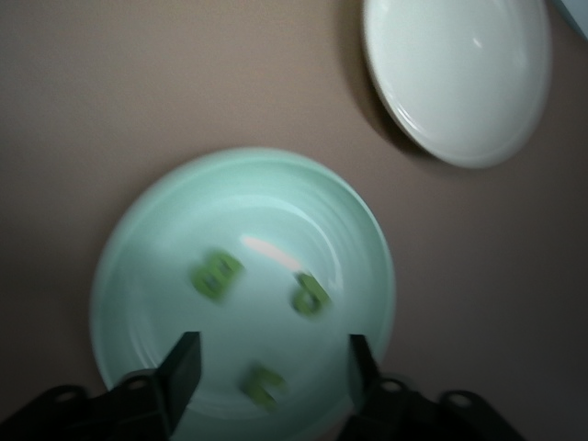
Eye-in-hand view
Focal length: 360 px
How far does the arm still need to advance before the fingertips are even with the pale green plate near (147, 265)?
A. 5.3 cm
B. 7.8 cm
A. 5.3 cm

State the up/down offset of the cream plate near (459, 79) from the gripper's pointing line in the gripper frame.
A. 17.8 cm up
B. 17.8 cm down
A. 17.8 cm up

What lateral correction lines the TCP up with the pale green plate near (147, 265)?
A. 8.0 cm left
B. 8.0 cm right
A. 8.0 cm left

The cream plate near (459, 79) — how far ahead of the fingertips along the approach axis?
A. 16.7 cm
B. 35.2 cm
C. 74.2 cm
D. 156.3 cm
A. 16.7 cm

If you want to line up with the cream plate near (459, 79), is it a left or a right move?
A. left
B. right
B. right

